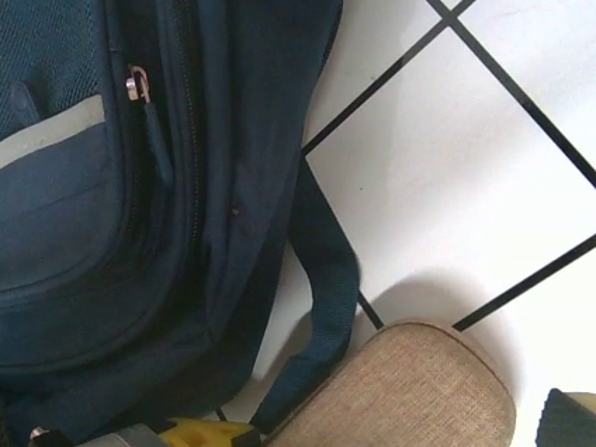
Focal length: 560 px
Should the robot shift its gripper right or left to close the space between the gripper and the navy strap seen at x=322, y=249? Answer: right
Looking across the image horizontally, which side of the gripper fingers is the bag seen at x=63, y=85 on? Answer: left
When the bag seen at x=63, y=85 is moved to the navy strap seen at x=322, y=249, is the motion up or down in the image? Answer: down
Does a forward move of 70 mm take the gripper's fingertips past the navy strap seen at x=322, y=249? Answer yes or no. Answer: no
